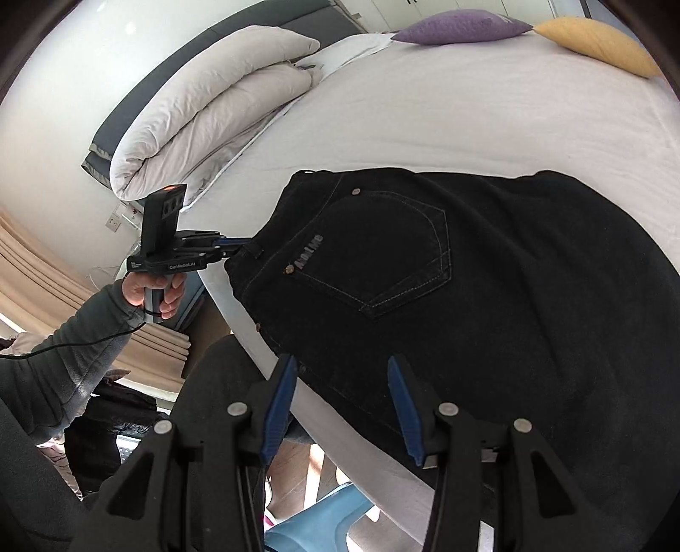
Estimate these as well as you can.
Is a rolled white duvet visible? -> Yes
